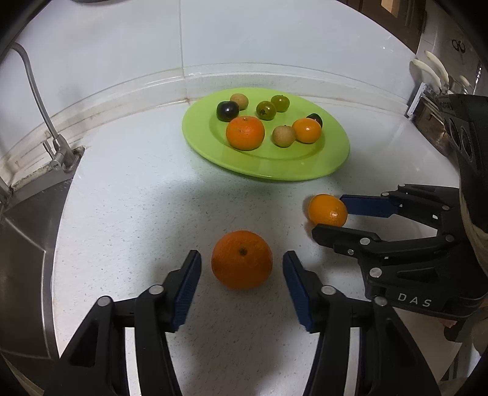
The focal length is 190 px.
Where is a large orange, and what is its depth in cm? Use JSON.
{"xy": [242, 259], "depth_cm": 10.4}
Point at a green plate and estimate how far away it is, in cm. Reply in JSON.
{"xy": [274, 173], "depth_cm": 16.5}
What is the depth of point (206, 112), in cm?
22.8
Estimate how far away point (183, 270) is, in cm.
9.3
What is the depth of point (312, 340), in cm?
10.3
